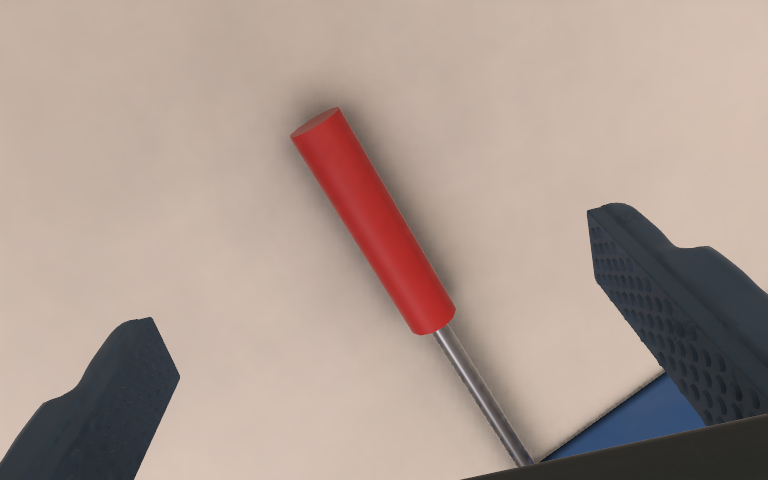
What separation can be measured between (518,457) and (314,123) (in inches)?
5.96

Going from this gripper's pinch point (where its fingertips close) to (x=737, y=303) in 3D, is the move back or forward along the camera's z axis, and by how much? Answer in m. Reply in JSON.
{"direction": "back", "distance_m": 0.055}

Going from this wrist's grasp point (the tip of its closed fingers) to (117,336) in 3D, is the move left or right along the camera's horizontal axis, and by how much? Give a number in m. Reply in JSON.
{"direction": "left", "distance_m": 0.061}

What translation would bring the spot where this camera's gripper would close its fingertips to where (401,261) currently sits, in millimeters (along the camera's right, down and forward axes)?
(8, -8, 41)

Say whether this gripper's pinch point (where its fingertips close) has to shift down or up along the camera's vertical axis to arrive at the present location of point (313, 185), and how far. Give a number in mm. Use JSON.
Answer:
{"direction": "up", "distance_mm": 33}

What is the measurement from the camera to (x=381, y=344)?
22.7cm

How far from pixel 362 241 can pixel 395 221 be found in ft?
0.041

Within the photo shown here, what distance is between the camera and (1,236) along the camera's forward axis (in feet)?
0.670

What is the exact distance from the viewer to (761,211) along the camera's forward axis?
209 mm

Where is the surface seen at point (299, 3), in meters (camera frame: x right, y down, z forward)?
(-0.025, -0.070, 0.178)

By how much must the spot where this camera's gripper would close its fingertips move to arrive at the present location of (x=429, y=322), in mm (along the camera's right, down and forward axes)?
(18, 13, 51)

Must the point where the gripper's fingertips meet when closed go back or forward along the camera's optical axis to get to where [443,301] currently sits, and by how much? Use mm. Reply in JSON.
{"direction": "forward", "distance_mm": 51}

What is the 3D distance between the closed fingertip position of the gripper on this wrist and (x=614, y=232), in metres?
0.060

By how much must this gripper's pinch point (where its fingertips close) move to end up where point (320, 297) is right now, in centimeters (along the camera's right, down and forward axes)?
(-2.0, 0.6, 6.6)

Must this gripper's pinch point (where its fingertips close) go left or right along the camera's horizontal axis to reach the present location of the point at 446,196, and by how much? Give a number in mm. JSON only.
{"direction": "right", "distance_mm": 24}

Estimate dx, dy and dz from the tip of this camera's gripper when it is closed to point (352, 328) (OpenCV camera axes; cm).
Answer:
(-0.9, 1.8, 7.1)

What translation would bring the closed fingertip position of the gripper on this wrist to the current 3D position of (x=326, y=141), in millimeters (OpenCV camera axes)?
(-14, -44, 25)

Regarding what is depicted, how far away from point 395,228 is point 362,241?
0.011 m

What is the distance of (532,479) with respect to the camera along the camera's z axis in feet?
0.199

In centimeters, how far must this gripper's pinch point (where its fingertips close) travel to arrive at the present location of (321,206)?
6.1
